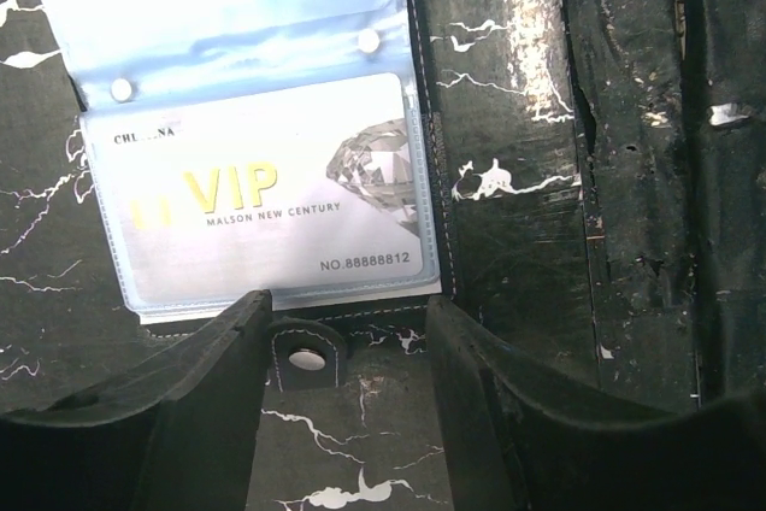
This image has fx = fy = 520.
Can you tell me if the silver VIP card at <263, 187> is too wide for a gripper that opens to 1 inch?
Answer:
yes
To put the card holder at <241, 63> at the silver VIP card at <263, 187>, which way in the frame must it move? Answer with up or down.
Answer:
down
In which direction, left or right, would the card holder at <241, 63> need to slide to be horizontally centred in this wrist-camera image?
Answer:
right
